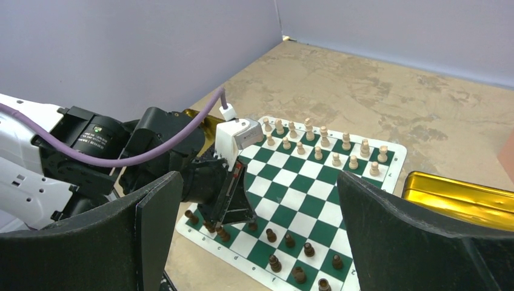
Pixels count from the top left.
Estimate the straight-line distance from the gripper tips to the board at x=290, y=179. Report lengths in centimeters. approx. 36.9 cm
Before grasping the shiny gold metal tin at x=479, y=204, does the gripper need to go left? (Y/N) N
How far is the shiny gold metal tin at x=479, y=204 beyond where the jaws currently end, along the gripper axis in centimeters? approx. 9.3 cm
